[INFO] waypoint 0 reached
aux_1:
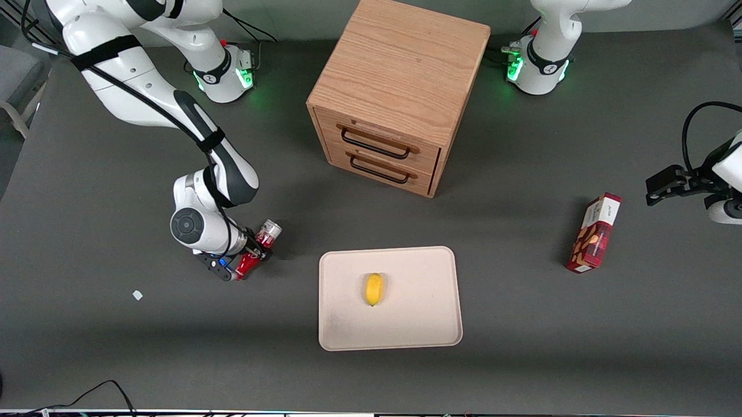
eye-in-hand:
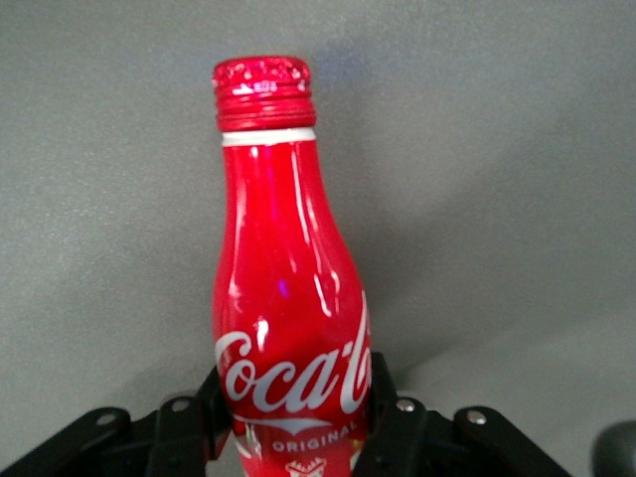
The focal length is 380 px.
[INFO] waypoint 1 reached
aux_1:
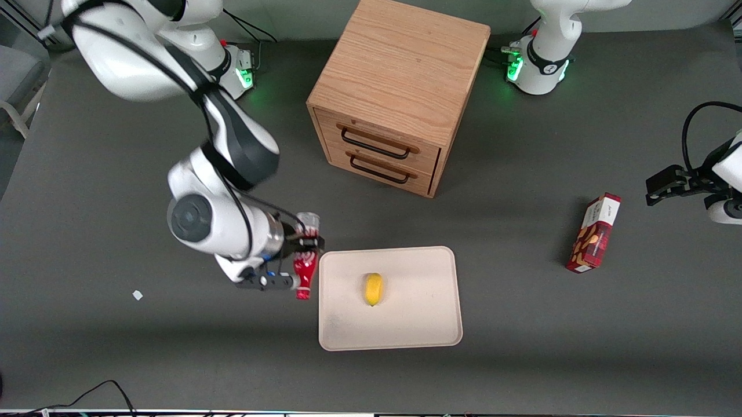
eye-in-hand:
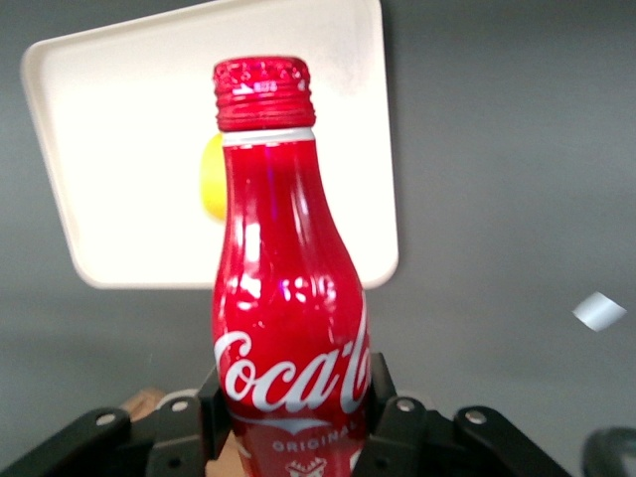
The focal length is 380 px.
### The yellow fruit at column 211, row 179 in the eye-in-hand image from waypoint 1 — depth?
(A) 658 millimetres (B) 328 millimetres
B

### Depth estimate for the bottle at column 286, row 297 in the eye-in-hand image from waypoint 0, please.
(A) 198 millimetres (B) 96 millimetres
B

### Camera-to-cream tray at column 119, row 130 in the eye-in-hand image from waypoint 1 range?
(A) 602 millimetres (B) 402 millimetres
B

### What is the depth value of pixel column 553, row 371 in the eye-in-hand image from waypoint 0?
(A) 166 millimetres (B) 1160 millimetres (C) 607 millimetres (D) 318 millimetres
A

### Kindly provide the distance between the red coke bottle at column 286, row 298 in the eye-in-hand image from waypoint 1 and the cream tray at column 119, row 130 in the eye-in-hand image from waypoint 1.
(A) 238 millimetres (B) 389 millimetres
B

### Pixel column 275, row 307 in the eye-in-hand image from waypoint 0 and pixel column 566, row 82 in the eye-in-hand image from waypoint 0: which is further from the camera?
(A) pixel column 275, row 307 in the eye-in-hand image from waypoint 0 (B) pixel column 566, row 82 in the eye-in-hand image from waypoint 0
B

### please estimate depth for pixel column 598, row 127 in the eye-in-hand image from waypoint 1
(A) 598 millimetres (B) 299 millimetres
B

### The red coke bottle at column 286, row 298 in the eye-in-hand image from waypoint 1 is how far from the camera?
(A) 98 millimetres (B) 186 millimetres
A

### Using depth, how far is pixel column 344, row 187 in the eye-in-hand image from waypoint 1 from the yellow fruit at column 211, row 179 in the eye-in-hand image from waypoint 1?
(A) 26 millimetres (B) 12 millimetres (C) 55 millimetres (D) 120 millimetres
D

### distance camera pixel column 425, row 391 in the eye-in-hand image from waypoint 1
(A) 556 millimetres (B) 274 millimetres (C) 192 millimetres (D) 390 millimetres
D

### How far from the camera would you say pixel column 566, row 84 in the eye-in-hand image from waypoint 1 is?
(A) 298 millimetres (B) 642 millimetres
A

